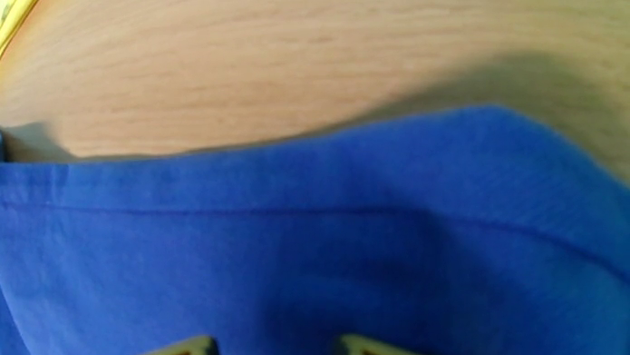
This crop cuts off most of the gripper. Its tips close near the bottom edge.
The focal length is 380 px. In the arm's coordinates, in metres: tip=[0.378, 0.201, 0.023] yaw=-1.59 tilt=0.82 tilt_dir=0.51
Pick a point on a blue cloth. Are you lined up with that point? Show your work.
Blue cloth: at (268, 258)
Going straight down, the gripper lands at: (301, 345)
Offset right in the image ≈ -0.009 m
Offset up in the image ≈ 0.025 m
Image right, in the arm's axes = (cos(yaw), sin(yaw)) = (cos(-1.59), sin(-1.59)) = (-0.019, -1.000)
Image up, in the arm's axes = (-sin(yaw), cos(yaw)) = (1.000, -0.019)
Move = offset right × image right + offset up × image up = -0.009 × (-0.019, -1.000) + 0.025 × (1.000, -0.019) = (0.025, 0.009) m
New position = tip + move = (0.378, 0.201) + (0.025, 0.009) = (0.403, 0.210) m
Distance to move = √(0.025² + 0.009²) = 0.027 m
Lined up (within 0.02 m)? 0.027 ≥ 0.02, so no
